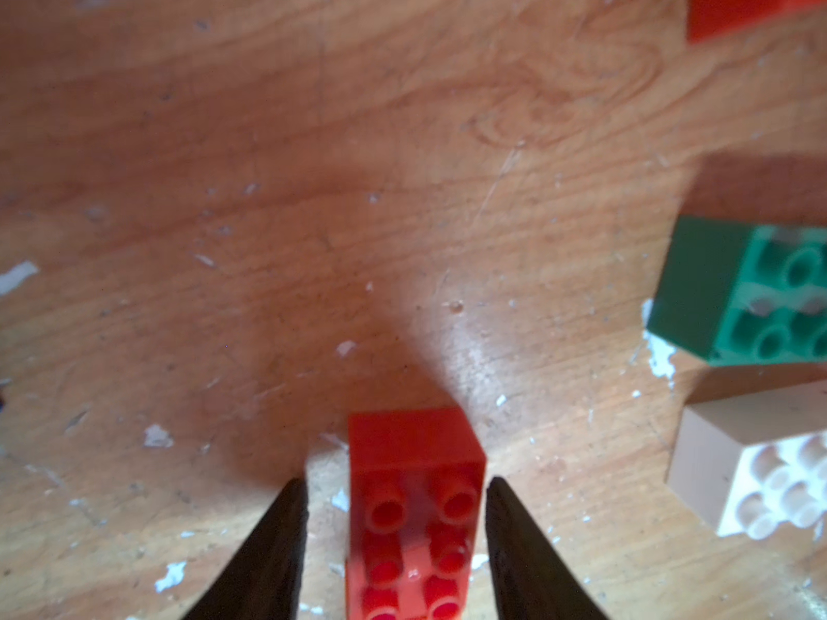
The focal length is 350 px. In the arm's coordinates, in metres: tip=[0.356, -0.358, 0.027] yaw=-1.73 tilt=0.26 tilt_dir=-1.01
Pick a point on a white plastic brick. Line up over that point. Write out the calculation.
White plastic brick: at (778, 455)
Spot straight below the gripper: (395, 497)
Gap right in the picture ≈ 0.108 m
Gap up in the picture ≈ 0.007 m
Picture right, in the arm's axes = (cos(yaw), sin(yaw)) = (cos(-1.73), sin(-1.73)) = (-0.159, -0.987)
Picture up, in the arm's axes = (-sin(yaw), cos(yaw)) = (0.987, -0.159)
Move = gap right × picture right + gap up × picture up = 0.108 × (-0.159, -0.987) + 0.007 × (0.987, -0.159) = (-0.010, -0.108) m
Target = tip + move = (0.356, -0.358) + (-0.010, -0.108) = (0.346, -0.466) m
Length of the move = √((-0.010)² + (-0.108)²) = 0.108 m
Lined up before moving (within 0.02 m)? 0.108 ≥ 0.02, so no
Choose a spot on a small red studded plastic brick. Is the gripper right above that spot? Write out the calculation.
Small red studded plastic brick: at (416, 453)
Spot straight below the gripper: (395, 497)
Gap right in the picture ≈ 0.004 m
Gap up in the picture ≈ 0.021 m
Picture right, in the arm's axes = (cos(yaw), sin(yaw)) = (cos(-1.73), sin(-1.73)) = (-0.159, -0.987)
Picture up, in the arm's axes = (-sin(yaw), cos(yaw)) = (0.987, -0.159)
Move = gap right × picture right + gap up × picture up = 0.004 × (-0.159, -0.987) + 0.021 × (0.987, -0.159) = (0.020, -0.007) m
Target = tip + move = (0.356, -0.358) + (0.020, -0.007) = (0.376, -0.365) m
Length of the move = √(0.020² + (-0.007)²) = 0.021 m
Lined up (within 0.02 m)? 0.021 ≥ 0.02, so no
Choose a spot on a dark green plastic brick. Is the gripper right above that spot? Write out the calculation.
Dark green plastic brick: at (768, 293)
Spot straight below the gripper: (395, 497)
Gap right in the picture ≈ 0.085 m
Gap up in the picture ≈ 0.054 m
Picture right, in the arm's axes = (cos(yaw), sin(yaw)) = (cos(-1.73), sin(-1.73)) = (-0.159, -0.987)
Picture up, in the arm's axes = (-sin(yaw), cos(yaw)) = (0.987, -0.159)
Move = gap right × picture right + gap up × picture up = 0.085 × (-0.159, -0.987) + 0.054 × (0.987, -0.159) = (0.040, -0.092) m
Target = tip + move = (0.356, -0.358) + (0.040, -0.092) = (0.396, -0.450) m
Length of the move = √(0.040² + (-0.092)²) = 0.100 m
Lined up (within 0.02 m)? 0.100 ≥ 0.02, so no
